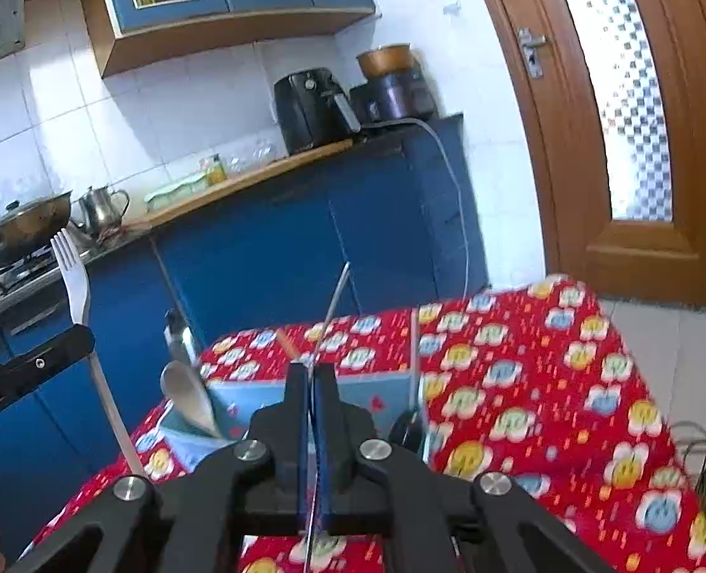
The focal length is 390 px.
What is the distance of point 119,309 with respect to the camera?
69.1 centimetres

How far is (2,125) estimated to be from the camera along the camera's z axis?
76.3 cm

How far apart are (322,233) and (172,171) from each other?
0.615m

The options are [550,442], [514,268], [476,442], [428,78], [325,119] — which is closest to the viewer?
[550,442]

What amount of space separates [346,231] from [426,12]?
1.013m

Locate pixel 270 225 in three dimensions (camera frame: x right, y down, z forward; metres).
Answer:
(-0.198, -0.150, 0.924)

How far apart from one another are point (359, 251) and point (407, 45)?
0.873 meters

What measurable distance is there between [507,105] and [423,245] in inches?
25.36

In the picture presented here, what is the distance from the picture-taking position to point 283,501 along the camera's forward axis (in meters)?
0.070

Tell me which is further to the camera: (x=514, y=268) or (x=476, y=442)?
(x=514, y=268)

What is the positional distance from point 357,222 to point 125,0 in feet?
3.177

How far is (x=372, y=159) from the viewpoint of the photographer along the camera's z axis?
1143 mm

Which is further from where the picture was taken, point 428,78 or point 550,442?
point 428,78

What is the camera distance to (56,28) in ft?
2.643

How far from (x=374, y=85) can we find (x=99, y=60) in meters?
1.004

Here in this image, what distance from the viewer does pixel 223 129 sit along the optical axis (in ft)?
4.290

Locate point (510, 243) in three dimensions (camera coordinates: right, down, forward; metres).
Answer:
(0.682, -0.179, 1.574)

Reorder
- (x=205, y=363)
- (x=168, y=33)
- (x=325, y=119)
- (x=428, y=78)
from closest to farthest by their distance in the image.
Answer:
1. (x=205, y=363)
2. (x=168, y=33)
3. (x=325, y=119)
4. (x=428, y=78)

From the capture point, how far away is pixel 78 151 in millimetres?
963

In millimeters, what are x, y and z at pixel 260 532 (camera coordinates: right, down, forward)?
(-18, 51, 67)

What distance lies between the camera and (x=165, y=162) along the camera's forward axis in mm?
1176

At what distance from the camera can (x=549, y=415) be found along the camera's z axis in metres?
0.296

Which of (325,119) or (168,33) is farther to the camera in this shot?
(325,119)
